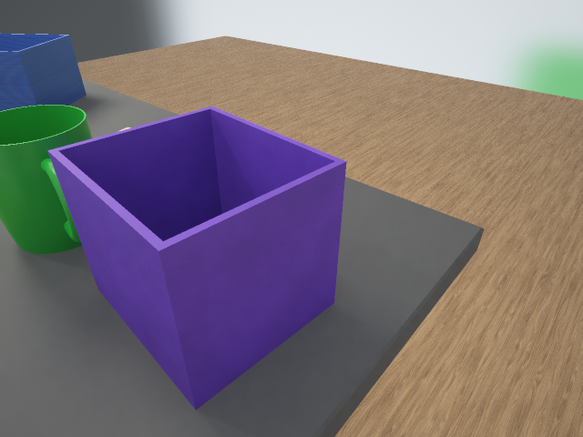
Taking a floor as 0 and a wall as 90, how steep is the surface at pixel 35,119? 90°
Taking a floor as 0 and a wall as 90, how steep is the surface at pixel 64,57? 90°
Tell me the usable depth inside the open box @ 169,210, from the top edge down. 105 millimetres
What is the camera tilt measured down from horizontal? 34°
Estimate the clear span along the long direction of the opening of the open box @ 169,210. 120 millimetres
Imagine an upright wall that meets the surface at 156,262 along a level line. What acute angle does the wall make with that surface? 0°
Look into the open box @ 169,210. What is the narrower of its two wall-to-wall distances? 105 millimetres
